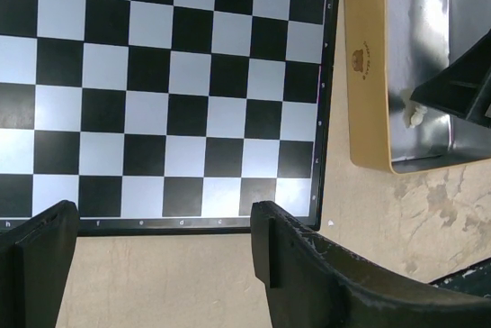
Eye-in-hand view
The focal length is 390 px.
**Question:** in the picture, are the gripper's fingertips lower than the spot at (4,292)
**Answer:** No.

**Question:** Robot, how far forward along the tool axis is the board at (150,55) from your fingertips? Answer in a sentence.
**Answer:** In the pointing direction, the distance still to close between the jaws and the board at (150,55) is 15.9 cm.

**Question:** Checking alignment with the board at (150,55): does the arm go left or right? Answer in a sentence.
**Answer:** Aligning the TCP with the board at (150,55) requires a shift to the left.

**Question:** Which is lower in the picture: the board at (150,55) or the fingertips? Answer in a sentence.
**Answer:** In the picture, the fingertips appear lower than the board at (150,55).

